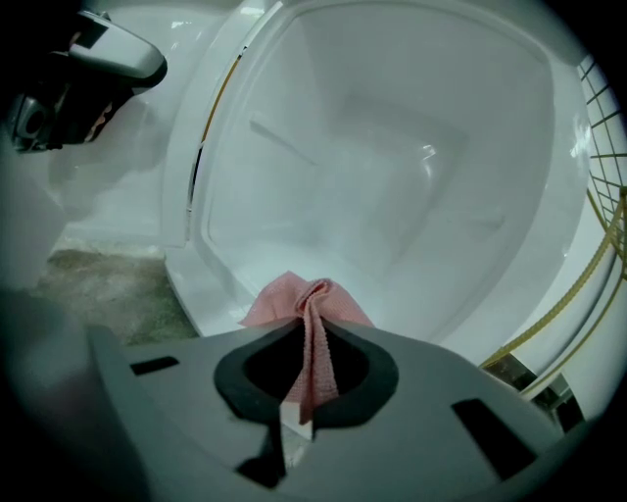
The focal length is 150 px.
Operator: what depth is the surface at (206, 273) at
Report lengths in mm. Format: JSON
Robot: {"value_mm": 148}
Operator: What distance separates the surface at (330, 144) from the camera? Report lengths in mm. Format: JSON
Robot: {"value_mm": 222}
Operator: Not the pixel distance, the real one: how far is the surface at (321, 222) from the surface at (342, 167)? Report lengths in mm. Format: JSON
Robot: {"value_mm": 99}
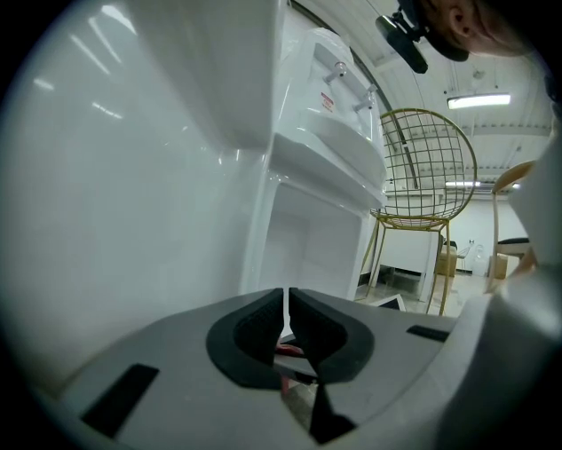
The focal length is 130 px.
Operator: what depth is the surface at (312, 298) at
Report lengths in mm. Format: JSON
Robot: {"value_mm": 83}
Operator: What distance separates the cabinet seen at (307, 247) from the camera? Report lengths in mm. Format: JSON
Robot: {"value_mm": 404}
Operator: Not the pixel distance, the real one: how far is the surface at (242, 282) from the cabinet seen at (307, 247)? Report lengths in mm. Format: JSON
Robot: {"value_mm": 313}
